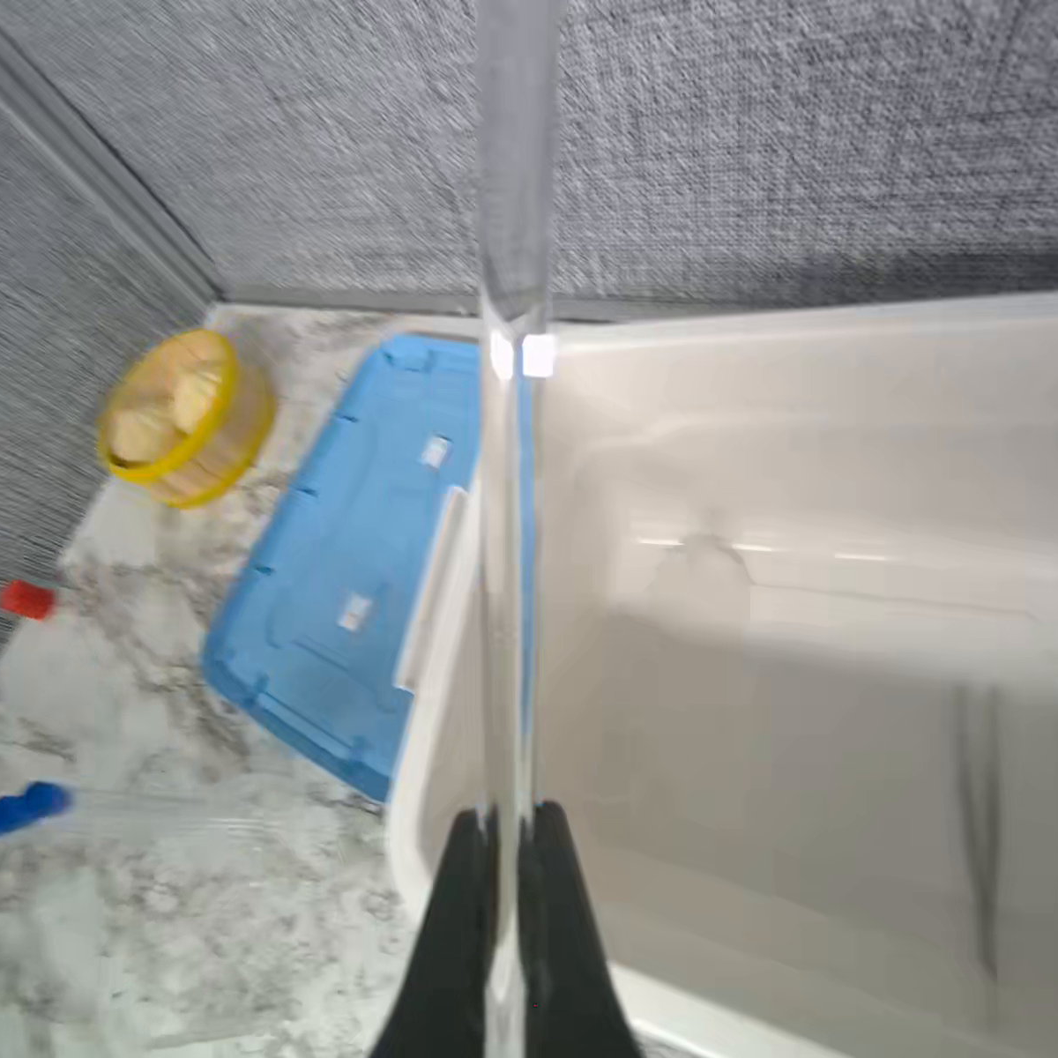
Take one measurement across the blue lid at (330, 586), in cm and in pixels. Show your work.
Real size ≈ 34.6 cm
Endpoints: (289, 744), (397, 336)
Apparent size = √((397 − 289)² + (744 − 336)²) = 422 px
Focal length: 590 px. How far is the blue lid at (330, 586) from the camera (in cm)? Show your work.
Distance = focal length × real size / apparent size = 590 × 34.6 / 422 = 48.4 cm
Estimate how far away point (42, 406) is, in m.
0.670
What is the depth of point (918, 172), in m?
0.357
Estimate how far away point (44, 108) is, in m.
0.602
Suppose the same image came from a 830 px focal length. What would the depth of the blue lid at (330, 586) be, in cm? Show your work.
Distance = focal length × real size / apparent size = 830 × 34.6 / 422 = 68.1 cm
